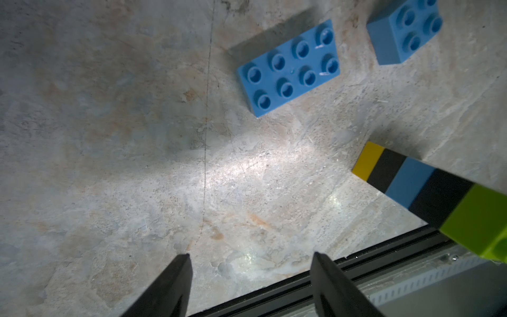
> In standard image coordinates, is the x value of the square blue brick at [403, 32] less than half the image width?
no
> Drawing a vertical line through the square blue brick at [403, 32], how many of the long brick at [287, 69] and the square blue brick at [403, 32] lie strictly to its right in the picture: none or one?
none
